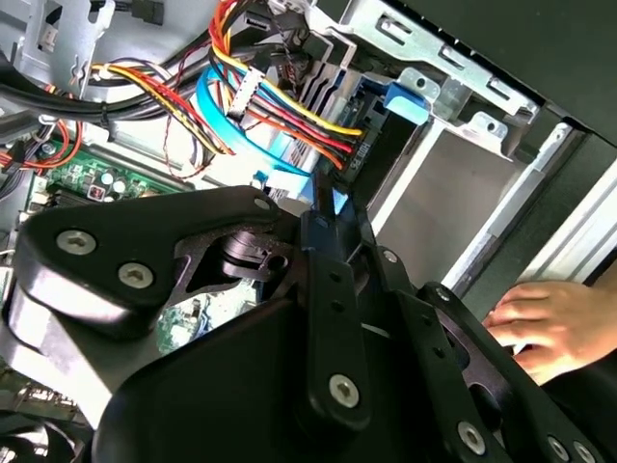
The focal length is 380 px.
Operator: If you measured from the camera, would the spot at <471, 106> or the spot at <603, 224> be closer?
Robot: spot at <471, 106>
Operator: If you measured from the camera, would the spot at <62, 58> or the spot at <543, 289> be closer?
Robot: spot at <62, 58>
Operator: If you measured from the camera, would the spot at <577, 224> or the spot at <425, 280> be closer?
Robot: spot at <425, 280>
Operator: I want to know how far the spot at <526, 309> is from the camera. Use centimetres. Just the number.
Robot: 38.3
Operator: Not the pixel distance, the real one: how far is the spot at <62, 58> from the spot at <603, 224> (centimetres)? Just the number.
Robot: 47.2
